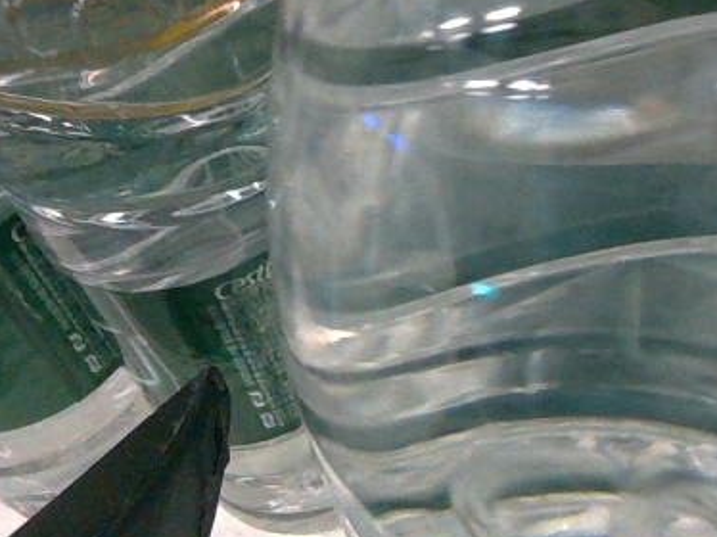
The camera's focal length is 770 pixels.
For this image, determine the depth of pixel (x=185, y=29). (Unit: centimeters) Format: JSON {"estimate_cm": 11.7}
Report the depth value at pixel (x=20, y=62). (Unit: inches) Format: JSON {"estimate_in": 4.8}
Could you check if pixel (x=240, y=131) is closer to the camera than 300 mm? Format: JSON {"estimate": true}
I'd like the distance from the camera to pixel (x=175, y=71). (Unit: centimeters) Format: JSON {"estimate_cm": 11.9}
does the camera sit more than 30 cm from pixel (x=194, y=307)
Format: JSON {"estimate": false}
